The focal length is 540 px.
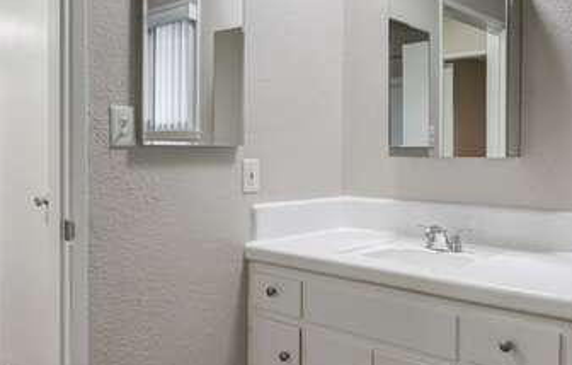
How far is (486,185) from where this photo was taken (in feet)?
6.23

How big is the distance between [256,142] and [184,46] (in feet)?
1.46

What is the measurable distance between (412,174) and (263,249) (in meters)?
0.68

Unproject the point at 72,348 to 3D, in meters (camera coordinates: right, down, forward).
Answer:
(-0.58, 0.46, 1.62)

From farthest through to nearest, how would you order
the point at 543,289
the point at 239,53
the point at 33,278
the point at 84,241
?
the point at 33,278 > the point at 239,53 > the point at 84,241 > the point at 543,289

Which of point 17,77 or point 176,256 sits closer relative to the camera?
point 176,256

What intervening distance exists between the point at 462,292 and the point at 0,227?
97.1 inches

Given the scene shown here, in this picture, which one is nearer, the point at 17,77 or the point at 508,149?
the point at 508,149

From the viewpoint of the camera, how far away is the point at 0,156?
9.67ft

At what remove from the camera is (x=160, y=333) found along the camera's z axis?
1.81 meters

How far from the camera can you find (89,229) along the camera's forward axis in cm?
163

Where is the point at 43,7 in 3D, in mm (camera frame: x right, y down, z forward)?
(-1080, -798, 2587)

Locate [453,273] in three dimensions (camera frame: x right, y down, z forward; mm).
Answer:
(469, 253, 1452)

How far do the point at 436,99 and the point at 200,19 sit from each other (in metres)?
0.90

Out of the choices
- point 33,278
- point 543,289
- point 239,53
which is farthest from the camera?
point 33,278

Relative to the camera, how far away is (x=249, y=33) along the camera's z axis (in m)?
2.02

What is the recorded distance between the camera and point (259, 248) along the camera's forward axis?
196 centimetres

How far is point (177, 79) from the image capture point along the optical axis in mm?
1792

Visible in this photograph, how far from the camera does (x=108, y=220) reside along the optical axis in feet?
5.48

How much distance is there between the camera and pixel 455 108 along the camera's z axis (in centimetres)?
191

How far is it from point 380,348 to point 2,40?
2476 mm

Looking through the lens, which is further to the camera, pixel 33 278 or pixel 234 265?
pixel 33 278

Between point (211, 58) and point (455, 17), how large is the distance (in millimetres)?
888
